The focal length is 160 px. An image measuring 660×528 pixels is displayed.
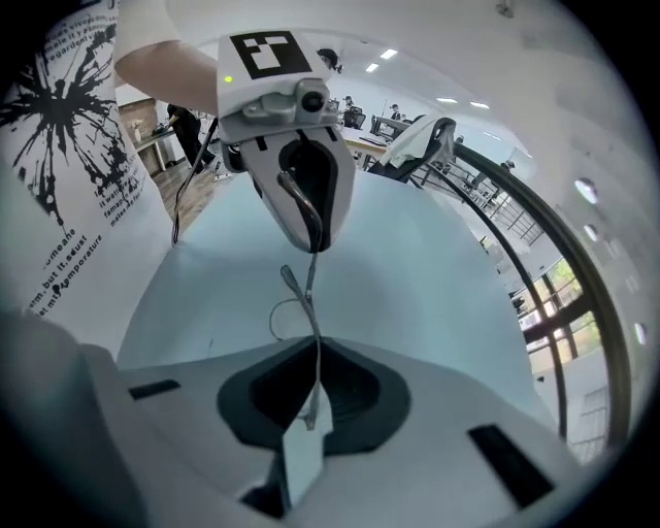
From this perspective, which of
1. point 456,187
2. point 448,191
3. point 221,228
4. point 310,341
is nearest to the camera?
point 310,341

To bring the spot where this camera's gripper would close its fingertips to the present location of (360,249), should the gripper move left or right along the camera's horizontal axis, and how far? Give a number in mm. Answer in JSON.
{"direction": "right", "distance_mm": 70}

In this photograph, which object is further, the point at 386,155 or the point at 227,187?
the point at 386,155

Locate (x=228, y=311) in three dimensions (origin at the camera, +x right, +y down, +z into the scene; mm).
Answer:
(-118, 61, 168)

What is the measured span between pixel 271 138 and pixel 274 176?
0.04 meters

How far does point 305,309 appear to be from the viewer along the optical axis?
0.19 m

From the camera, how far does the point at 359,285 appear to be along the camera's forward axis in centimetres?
22.8

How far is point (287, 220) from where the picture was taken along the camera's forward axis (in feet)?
0.37

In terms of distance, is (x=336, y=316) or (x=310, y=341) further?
(x=336, y=316)

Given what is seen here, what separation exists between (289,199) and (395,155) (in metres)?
0.93

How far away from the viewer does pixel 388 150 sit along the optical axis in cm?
77.9

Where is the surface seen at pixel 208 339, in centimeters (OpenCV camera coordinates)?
(-13.4, 9.0, 14.4)

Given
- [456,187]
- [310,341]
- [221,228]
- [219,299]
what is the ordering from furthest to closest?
1. [456,187]
2. [221,228]
3. [219,299]
4. [310,341]

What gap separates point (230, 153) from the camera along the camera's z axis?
0.11 metres

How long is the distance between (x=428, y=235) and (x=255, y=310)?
16.25 inches

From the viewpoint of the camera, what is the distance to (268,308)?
0.18 m

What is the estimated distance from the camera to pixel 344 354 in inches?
3.25

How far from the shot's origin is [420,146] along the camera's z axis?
583 millimetres

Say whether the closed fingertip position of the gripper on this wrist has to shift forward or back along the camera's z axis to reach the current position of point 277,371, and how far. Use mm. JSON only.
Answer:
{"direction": "back", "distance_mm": 41}

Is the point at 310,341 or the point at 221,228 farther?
the point at 221,228

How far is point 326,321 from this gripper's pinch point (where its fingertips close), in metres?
0.08

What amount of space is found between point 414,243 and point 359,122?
3.47 metres

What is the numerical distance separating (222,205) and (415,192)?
633 mm

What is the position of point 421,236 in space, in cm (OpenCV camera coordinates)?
(23.4, -6.2, 34.2)

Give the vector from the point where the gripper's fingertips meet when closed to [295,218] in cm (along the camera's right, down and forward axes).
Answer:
(-1.6, -8.6, 0.8)

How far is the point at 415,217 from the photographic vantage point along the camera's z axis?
0.40 metres

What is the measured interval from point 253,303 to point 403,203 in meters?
0.47
